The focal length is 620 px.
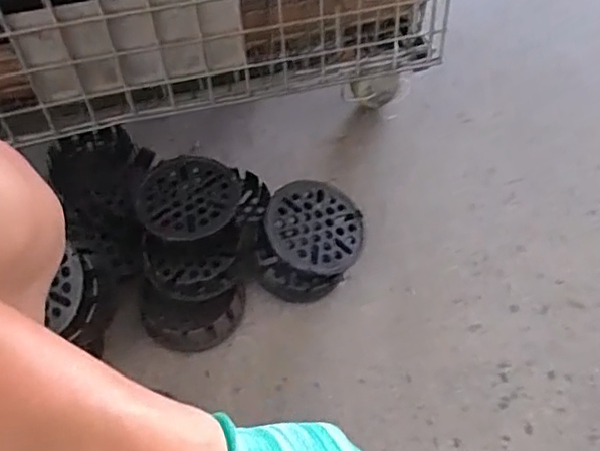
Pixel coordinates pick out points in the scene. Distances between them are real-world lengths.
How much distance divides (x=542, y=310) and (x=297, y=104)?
0.469 metres

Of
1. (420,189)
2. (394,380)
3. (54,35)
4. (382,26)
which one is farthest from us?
(420,189)

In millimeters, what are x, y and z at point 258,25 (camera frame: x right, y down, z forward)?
(-48, -234, 731)

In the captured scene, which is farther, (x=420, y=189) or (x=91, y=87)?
(x=420, y=189)

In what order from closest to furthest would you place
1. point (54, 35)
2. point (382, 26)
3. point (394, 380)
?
point (54, 35) < point (394, 380) < point (382, 26)

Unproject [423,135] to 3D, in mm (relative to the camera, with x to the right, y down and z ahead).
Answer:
(196, -143, 981)

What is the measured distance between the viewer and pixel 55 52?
2.269 feet

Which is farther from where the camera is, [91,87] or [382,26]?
[382,26]

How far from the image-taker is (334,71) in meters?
0.820

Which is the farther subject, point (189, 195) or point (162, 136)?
point (162, 136)

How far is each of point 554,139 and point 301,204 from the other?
16.94 inches

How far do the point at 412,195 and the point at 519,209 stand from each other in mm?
153

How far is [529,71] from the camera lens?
1031 mm

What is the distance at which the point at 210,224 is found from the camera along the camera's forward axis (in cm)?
79.0

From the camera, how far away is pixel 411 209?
0.906 m

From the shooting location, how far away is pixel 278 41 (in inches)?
31.24

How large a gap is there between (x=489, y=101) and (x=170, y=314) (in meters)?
0.609

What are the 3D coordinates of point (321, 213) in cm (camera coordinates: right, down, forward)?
(2.8, -1.5, 81.3)

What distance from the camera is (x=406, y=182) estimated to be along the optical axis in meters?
0.936

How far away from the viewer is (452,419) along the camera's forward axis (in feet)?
2.376

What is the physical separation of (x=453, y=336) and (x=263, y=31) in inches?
17.41

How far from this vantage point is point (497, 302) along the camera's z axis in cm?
80.2

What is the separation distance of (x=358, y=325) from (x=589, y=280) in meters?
0.311
